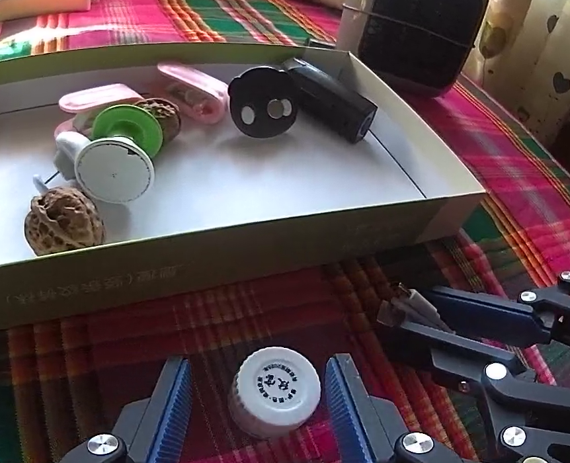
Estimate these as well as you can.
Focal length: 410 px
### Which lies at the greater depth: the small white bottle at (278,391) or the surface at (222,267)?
The surface at (222,267)

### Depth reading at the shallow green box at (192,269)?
13.6 centimetres

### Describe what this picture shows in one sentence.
A shallow open box of small items, including walnuts, sits on a plaid tablecloth, with a small white capped object and dark gripper fingers in front of it.

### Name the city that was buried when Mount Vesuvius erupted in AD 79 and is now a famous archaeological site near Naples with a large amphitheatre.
The city was Pompeii.

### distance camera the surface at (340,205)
20.9 centimetres

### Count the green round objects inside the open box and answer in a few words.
Just one.

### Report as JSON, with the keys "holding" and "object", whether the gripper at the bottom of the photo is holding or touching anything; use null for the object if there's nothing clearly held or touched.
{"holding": false, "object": null}

